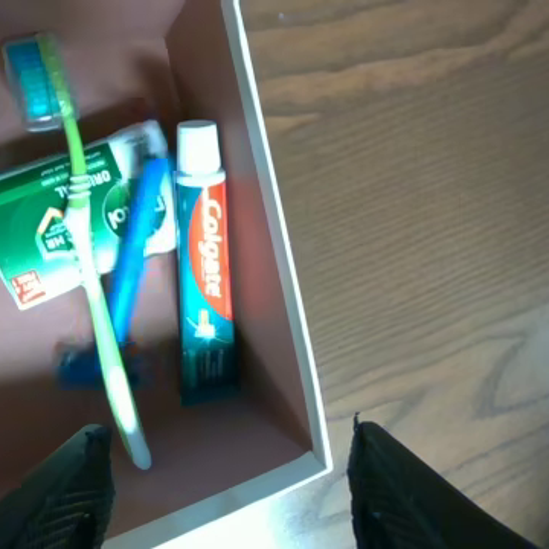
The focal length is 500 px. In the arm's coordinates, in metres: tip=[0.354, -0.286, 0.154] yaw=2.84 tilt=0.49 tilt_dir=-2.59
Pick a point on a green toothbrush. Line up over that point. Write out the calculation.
Green toothbrush: pixel (95, 290)
Where the gripper would land: (120, 322)
Offset right in the image: about -0.011 m
Offset up in the image: about 0.015 m
Image right, in the arm's axes = (cos(yaw), sin(yaw)) = (cos(2.84), sin(2.84)) = (-0.955, 0.297)
Image up, in the arm's axes = (-sin(yaw), cos(yaw)) = (-0.297, -0.955)
Move = offset right * image right + offset up * image up = -0.011 * (-0.955, 0.297) + 0.015 * (-0.297, -0.955) = (0.006, -0.018) m
Target = tip + move = (0.354, -0.286) + (0.006, -0.018) = (0.360, -0.304) m
Length of the move = sqrt(0.006^2 + (-0.018)^2) = 0.019 m
Lined up to begin with (within 0.02 m)? 0.019 < 0.02, so yes
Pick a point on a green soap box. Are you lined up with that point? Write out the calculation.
Green soap box: pixel (41, 229)
Where the gripper would land: (120, 322)
Offset right in the image: about -0.032 m
Offset up in the image: about 0.041 m
Image right, in the arm's axes = (cos(yaw), sin(yaw)) = (cos(2.84), sin(2.84)) = (-0.955, 0.297)
Image up, in the arm's axes = (-sin(yaw), cos(yaw)) = (-0.297, -0.955)
Move = offset right * image right + offset up * image up = -0.032 * (-0.955, 0.297) + 0.041 * (-0.297, -0.955) = (0.018, -0.049) m
Target = tip + move = (0.354, -0.286) + (0.018, -0.049) = (0.372, -0.335) m
Length of the move = sqrt(0.018^2 + (-0.049)^2) = 0.052 m
Lined up (within 0.02 m)? 0.052 >= 0.02, so no
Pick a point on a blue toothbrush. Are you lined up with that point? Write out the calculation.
Blue toothbrush: pixel (128, 261)
Where the gripper would land: (120, 322)
Offset right in the image: about 0.004 m
Offset up in the image: about 0.027 m
Image right, in the arm's axes = (cos(yaw), sin(yaw)) = (cos(2.84), sin(2.84)) = (-0.955, 0.297)
Image up, in the arm's axes = (-sin(yaw), cos(yaw)) = (-0.297, -0.955)
Move = offset right * image right + offset up * image up = 0.004 * (-0.955, 0.297) + 0.027 * (-0.297, -0.955) = (-0.012, -0.025) m
Target = tip + move = (0.354, -0.286) + (-0.012, -0.025) = (0.342, -0.311) m
Length of the move = sqrt((-0.012)^2 + (-0.025)^2) = 0.028 m
Lined up (within 0.02 m)? 0.028 >= 0.02, so no
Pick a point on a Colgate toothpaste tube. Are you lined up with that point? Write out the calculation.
Colgate toothpaste tube: pixel (203, 261)
Where the gripper would land: (120, 322)
Offset right in the image: about 0.035 m
Offset up in the image: about 0.028 m
Image right, in the arm's axes = (cos(yaw), sin(yaw)) = (cos(2.84), sin(2.84)) = (-0.955, 0.297)
Image up, in the arm's axes = (-sin(yaw), cos(yaw)) = (-0.297, -0.955)
Move = offset right * image right + offset up * image up = 0.035 * (-0.955, 0.297) + 0.028 * (-0.297, -0.955) = (-0.042, -0.016) m
Target = tip + move = (0.354, -0.286) + (-0.042, -0.016) = (0.312, -0.302) m
Length of the move = sqrt((-0.042)^2 + (-0.016)^2) = 0.045 m
Lined up (within 0.02 m)? 0.045 >= 0.02, so no
